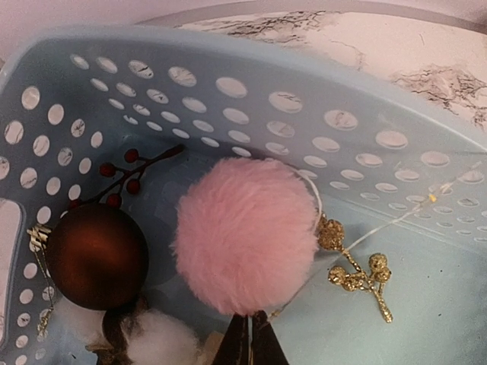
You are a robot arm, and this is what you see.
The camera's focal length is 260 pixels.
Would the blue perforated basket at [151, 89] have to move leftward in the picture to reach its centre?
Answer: No
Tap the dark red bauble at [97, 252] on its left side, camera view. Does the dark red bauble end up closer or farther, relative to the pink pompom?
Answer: Closer
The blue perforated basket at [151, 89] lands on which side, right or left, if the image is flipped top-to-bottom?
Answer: Left
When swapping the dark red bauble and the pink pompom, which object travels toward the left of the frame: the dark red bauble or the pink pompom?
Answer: The pink pompom
